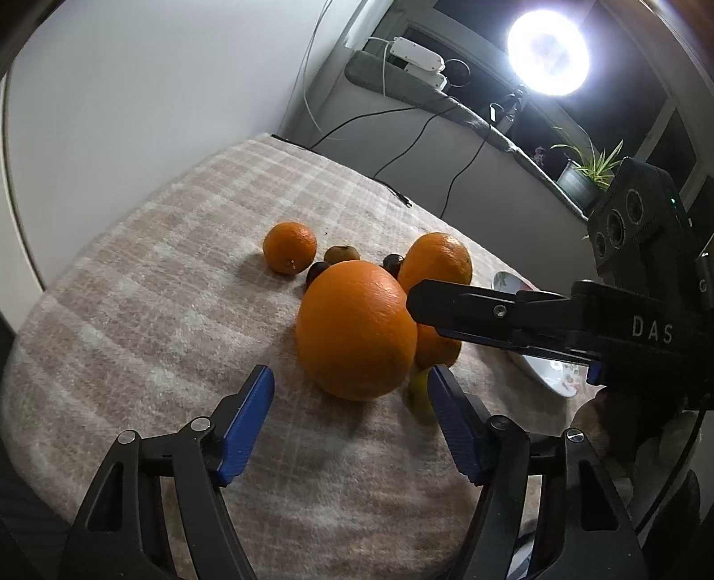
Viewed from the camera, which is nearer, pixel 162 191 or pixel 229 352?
pixel 229 352

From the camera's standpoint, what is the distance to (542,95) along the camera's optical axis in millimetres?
873

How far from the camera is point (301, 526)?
0.292ft

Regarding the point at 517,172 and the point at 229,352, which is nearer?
the point at 229,352

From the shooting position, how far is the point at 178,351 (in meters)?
0.117

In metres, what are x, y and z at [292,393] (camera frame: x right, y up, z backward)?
(-0.034, -0.054, -0.135)

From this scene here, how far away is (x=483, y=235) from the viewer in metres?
0.690

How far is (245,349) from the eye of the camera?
13.8cm

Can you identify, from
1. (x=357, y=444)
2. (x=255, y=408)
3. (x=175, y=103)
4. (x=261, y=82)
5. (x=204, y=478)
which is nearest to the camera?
(x=204, y=478)

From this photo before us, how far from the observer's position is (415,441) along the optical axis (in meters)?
0.146

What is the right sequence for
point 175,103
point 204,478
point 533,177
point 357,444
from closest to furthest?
point 204,478 < point 357,444 < point 175,103 < point 533,177

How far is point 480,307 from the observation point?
0.091 metres

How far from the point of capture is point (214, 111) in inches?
8.82

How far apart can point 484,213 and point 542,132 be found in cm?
93.7

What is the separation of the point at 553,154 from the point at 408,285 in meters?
1.450

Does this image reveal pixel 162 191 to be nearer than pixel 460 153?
Yes

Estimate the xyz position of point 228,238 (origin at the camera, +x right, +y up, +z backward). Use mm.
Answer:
(-94, 38, -185)

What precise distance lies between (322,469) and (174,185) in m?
0.249

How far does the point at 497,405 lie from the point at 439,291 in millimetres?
160

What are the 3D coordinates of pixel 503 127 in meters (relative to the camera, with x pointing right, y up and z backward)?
(0.727, 0.805, -1.053)

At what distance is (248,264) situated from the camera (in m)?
0.179

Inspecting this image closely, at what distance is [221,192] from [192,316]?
0.136m

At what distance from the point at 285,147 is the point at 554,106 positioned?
56.15 inches
